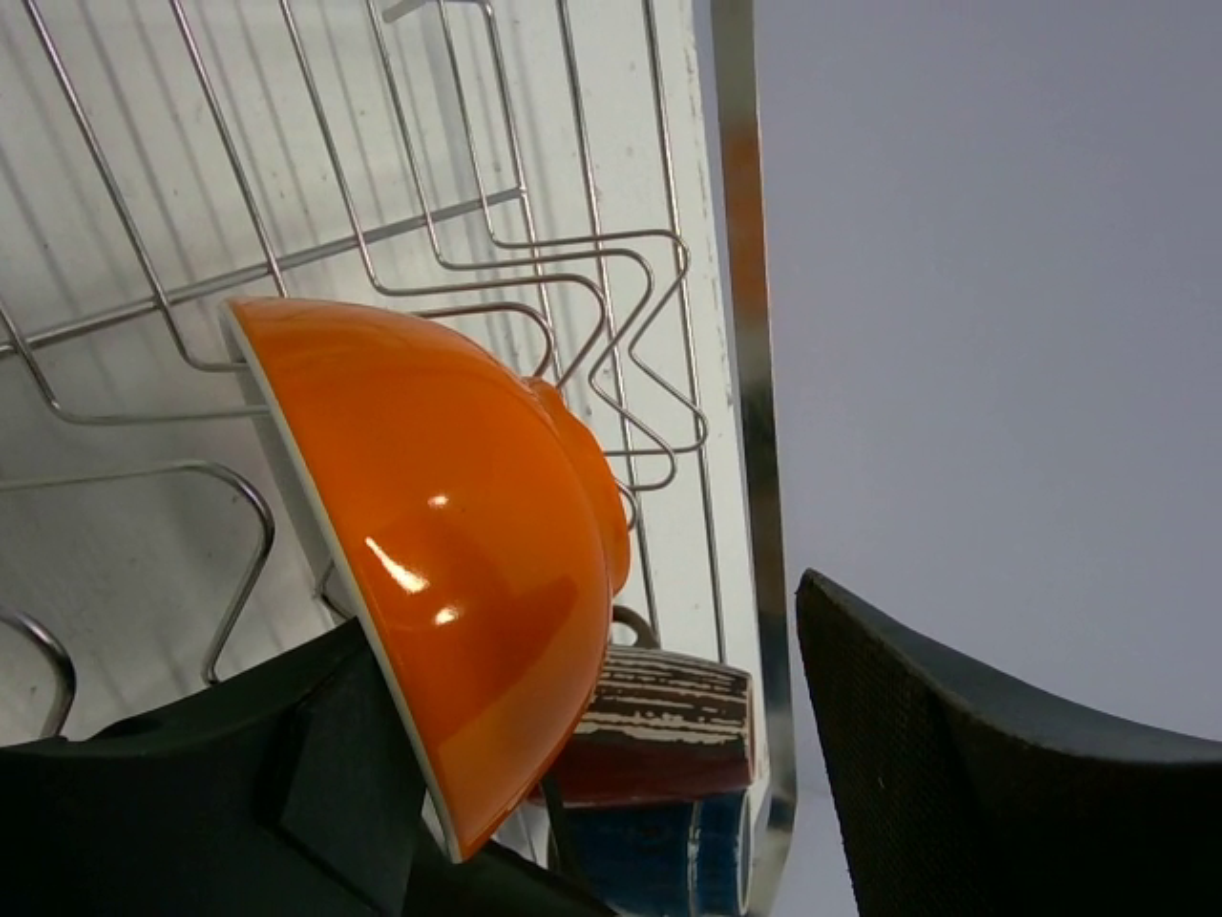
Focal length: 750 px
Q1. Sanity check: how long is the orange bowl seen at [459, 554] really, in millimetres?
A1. around 96 mm

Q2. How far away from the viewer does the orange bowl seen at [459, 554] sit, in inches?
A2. around 5.0 in

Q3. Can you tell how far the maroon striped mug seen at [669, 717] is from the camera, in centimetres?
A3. around 27.8 cm

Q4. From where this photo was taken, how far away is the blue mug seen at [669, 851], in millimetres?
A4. around 304 mm

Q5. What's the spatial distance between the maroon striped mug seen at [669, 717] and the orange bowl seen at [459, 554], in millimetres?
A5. around 176 mm

